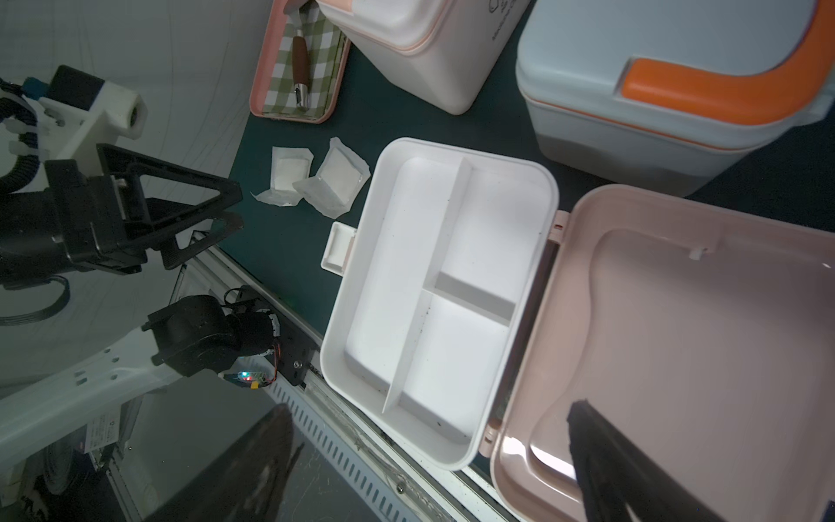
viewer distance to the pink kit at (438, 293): 25 cm
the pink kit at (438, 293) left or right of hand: right
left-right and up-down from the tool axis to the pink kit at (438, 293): 1 cm to the right, then 5 cm down
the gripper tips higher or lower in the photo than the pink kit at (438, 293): lower
